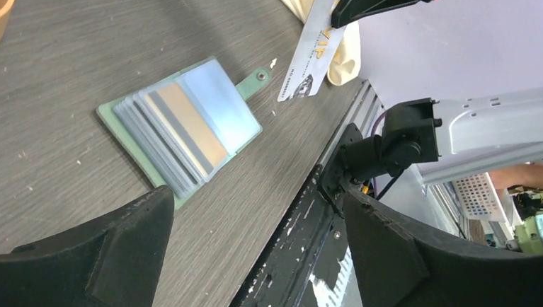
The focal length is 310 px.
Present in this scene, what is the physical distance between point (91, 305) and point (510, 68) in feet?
2.511

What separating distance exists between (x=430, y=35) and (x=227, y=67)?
0.476 metres

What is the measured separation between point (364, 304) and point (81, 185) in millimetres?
200

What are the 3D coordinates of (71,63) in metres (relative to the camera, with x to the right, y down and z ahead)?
(-0.159, -0.072, 0.237)

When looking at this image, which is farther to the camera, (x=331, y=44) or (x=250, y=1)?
(x=250, y=1)

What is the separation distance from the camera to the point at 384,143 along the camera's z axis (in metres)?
0.423

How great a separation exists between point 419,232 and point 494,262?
0.034 meters

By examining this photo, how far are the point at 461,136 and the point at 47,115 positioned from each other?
1.404 ft

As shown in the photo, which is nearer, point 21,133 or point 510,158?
point 21,133

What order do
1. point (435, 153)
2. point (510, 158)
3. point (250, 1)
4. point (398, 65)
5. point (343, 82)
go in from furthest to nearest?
point (398, 65) > point (510, 158) > point (343, 82) > point (250, 1) > point (435, 153)

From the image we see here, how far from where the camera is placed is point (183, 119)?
0.275 m

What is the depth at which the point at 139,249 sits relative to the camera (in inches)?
4.12

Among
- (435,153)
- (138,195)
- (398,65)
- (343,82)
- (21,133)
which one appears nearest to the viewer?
(21,133)

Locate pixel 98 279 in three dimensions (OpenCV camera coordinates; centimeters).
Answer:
(-4.6, 3.3, 7.8)

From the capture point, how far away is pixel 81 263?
0.234 feet

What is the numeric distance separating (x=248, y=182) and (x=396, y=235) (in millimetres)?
254

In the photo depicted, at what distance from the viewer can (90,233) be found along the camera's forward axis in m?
0.084

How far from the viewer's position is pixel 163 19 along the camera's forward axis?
323 mm

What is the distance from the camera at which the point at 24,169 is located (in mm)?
192

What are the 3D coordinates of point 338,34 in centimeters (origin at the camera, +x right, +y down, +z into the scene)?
(5.2, -9.3, 24.1)

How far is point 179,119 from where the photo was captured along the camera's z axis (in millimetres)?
270

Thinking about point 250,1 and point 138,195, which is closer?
point 138,195

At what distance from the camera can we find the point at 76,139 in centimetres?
22.2
